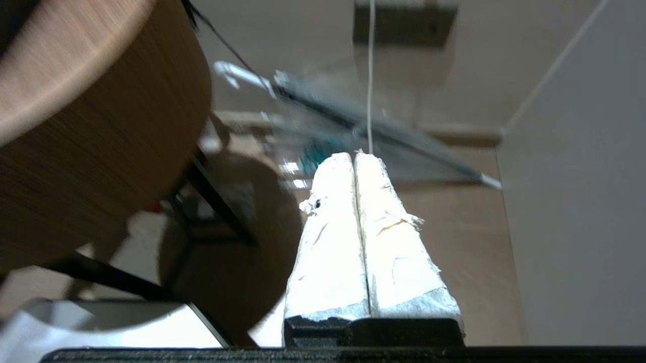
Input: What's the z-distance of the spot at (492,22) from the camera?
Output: I'd say 55.3cm.
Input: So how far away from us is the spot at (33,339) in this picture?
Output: Around 44.2cm.
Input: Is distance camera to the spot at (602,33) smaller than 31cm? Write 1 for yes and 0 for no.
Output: 0
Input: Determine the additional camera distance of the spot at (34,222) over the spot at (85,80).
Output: The spot at (34,222) is farther by 3.6cm.
